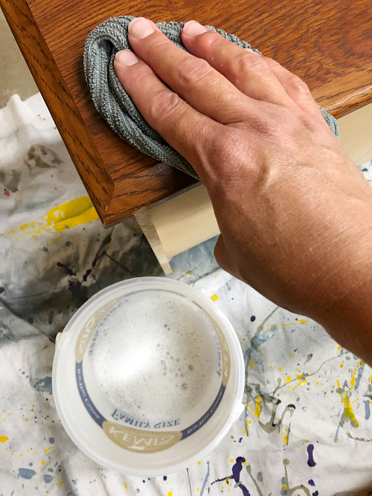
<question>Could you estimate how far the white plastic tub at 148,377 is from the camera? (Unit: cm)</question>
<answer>49.7</answer>
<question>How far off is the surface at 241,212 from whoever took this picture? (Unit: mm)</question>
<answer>261</answer>
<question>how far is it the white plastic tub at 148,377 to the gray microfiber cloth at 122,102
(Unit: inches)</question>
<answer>12.5</answer>
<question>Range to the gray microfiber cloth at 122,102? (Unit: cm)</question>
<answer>29.7</answer>
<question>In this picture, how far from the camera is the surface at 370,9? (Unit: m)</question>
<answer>0.320</answer>
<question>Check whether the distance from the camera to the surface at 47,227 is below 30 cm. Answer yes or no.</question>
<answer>no</answer>
